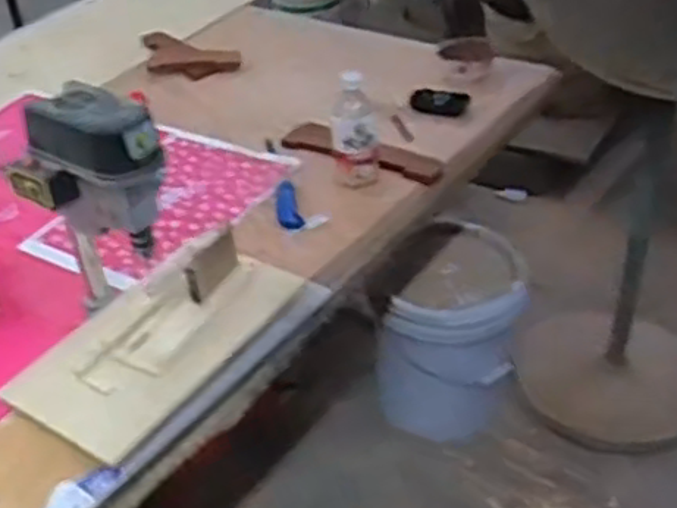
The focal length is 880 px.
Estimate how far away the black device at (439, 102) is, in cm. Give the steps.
Endpoints: (409, 99), (468, 106)
Physical size ~ 11.1 cm
Size in pixels = sqrt((468 - 409)**2 + (106 - 99)**2) = 59 px
Distance = focal length * physical size / size in pixels = 880 * 11.1 / 59 = 165.6 cm
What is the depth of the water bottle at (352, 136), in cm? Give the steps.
Endpoints: (347, 70), (360, 187)
Physical size ~ 18.6 cm
Size in pixels = sqrt((360 - 347)**2 + (187 - 70)**2) = 118 px
Distance = focal length * physical size / size in pixels = 880 * 18.6 / 118 = 138.7 cm
